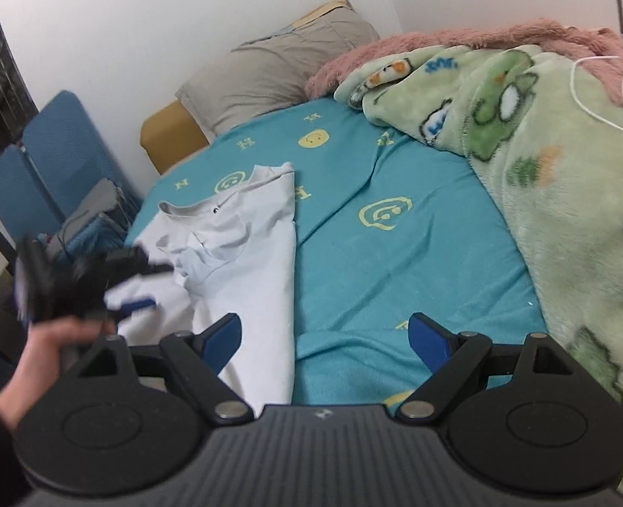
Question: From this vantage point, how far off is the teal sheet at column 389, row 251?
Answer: 14.1 inches

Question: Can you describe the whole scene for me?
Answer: A wrist or gripper camera looks over a bed with a teal smiley-print sheet, with a white shirt lying on it. A grey pillow is at the far end, and pink and green fuzzy blankets are bunched on the right. On the left, a hand holds a dark, blurry device, and blue chair-like panels stand behind it.

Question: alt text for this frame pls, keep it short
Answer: White shirt laid out on a bed

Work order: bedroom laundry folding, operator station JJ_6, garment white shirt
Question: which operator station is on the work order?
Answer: JJ_6

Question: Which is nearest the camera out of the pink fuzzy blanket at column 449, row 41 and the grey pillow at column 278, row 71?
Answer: The pink fuzzy blanket

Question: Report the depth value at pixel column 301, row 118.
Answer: 30.7 inches

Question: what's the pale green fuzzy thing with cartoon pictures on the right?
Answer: a blanket

